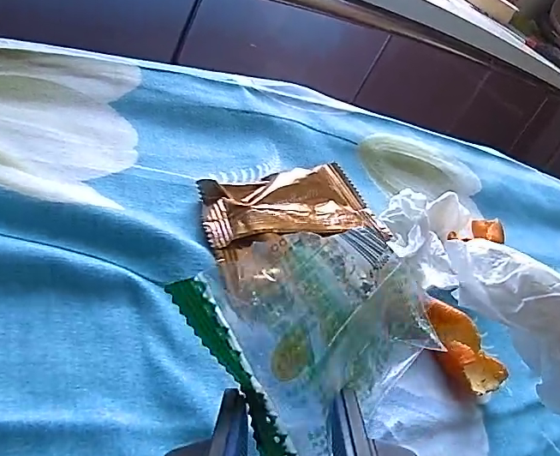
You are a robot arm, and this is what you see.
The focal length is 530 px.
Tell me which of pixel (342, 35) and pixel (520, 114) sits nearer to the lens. Pixel (342, 35) is closer to the camera.
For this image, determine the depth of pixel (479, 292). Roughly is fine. It's roughly 194mm from the lens.
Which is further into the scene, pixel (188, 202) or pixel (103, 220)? It's pixel (188, 202).
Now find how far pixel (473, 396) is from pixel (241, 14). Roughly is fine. Estimated: 530mm.
